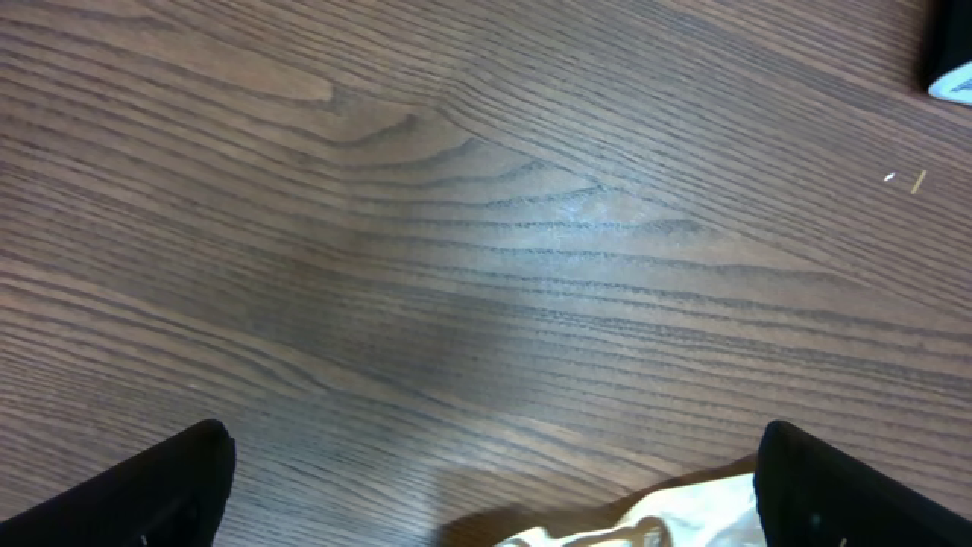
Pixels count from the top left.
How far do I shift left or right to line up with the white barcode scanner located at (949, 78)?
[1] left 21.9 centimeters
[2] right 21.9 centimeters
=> 2
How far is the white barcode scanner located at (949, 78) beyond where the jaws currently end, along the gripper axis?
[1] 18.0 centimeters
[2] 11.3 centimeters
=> 1
